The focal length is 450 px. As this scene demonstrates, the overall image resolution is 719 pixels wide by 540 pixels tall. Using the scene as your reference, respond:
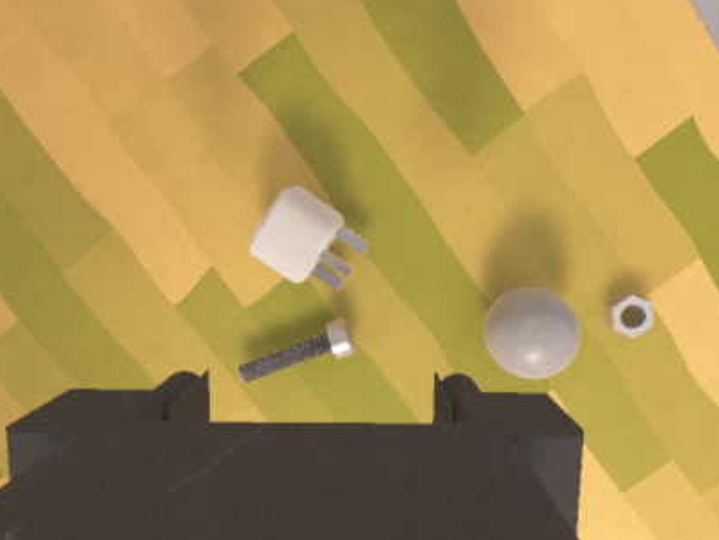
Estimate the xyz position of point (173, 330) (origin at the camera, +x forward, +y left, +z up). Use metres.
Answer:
(0.240, 0.097, -0.032)

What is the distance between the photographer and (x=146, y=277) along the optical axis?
0.236 meters

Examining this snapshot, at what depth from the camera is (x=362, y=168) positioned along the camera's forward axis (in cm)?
22.2

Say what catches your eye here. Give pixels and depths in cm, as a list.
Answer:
- charger (303, 237): 18.9 cm
- bolt (303, 351): 22.5 cm
- ball (533, 332): 18.9 cm
- nut (638, 318): 22.2 cm

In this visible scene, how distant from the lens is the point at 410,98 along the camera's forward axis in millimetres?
216

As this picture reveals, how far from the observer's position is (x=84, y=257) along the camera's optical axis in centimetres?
23.6

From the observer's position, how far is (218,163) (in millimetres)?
226

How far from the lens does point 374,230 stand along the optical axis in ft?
0.744

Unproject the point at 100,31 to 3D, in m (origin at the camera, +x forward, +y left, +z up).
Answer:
(0.219, 0.123, 0.115)

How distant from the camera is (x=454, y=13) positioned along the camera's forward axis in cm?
20.9

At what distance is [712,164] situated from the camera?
21.4cm
